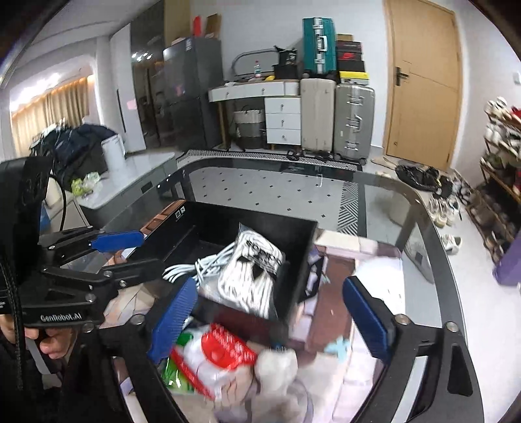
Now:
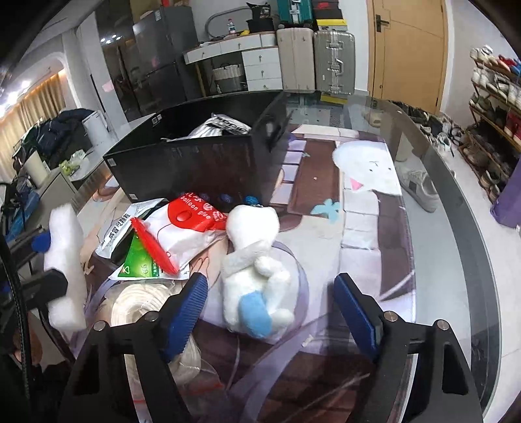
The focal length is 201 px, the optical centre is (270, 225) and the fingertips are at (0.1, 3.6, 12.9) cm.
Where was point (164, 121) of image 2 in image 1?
[187, 214]
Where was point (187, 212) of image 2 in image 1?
[220, 350]
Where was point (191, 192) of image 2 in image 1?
[222, 326]
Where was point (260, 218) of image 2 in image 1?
[284, 366]
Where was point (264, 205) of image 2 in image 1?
[287, 346]
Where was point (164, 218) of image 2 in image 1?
[199, 353]
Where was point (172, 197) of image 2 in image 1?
[201, 318]
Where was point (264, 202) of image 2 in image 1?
[287, 343]
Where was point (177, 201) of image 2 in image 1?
[210, 336]
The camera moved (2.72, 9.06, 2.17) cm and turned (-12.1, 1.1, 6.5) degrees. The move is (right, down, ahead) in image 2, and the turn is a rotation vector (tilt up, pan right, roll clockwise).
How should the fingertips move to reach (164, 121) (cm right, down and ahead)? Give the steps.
Match in image 1: (187, 214)
Lens distortion: too large to triangulate
Depth by eye ≈ 22.4 cm
Right of the camera ≈ -14.8 cm
Down from the camera ≈ -14.6 cm
Offset = (right, down, depth) - fingertips = (-14.8, -14.6, 22.4) - (0.1, 3.6, 12.9) = (-14.9, -18.2, 9.5) cm
Between the fingers? no
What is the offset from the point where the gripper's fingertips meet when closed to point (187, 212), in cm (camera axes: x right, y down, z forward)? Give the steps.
Match in image 1: (220, 350)
Lens distortion: too large to triangulate
Depth by eye ≈ 14.3 cm
Right of the camera ≈ -6.3 cm
Down from the camera ≈ -1.0 cm
Offset = (right, down, depth) - fingertips = (-6.3, -1.0, 14.3) - (0.1, 3.6, 12.9) = (-6.4, -4.6, 1.4) cm
Between the fingers? no
